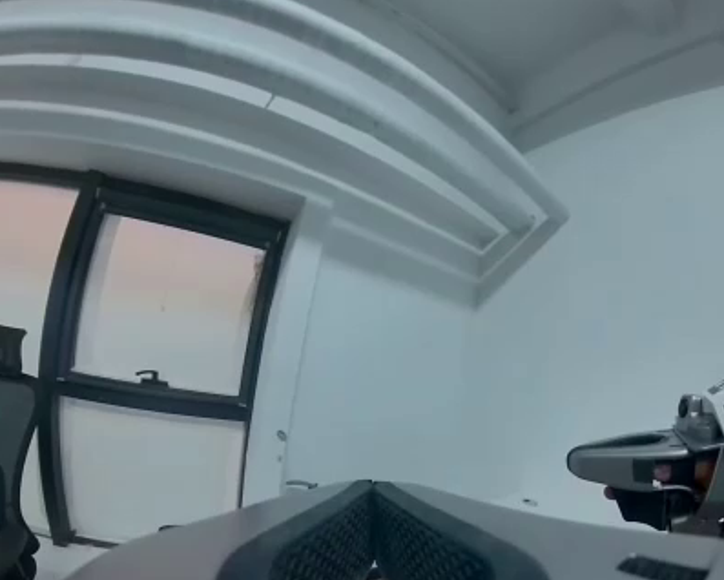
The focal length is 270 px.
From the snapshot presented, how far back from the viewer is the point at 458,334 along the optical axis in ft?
4.693

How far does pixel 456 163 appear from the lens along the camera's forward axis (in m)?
1.059

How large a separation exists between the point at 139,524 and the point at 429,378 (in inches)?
64.18

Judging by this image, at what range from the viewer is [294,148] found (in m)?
1.133

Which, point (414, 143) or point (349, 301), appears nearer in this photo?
point (414, 143)

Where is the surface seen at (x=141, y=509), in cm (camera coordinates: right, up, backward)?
(-106.1, -96.0, -82.6)

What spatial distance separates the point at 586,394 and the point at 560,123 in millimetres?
1507

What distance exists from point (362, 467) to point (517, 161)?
142.6 cm

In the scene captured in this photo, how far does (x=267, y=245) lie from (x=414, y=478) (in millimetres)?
1375

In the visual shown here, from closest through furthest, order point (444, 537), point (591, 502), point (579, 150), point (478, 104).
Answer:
1. point (444, 537)
2. point (591, 502)
3. point (579, 150)
4. point (478, 104)

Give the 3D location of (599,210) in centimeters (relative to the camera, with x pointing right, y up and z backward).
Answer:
(104.5, 40.5, -101.7)

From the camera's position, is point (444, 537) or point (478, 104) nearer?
point (444, 537)

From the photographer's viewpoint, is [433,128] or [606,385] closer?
[606,385]

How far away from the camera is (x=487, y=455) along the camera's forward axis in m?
1.101

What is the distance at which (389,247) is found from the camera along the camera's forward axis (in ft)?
4.257

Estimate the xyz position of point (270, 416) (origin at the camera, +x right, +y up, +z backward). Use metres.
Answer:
(-0.335, -0.447, -0.897)

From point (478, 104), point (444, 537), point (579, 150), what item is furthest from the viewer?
point (478, 104)

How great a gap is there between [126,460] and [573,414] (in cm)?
193.0

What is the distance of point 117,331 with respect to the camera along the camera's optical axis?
38.22 inches

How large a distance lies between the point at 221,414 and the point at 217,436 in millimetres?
128

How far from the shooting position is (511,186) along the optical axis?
1.253m

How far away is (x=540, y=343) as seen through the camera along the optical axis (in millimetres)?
1090

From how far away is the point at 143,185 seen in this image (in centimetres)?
104.8
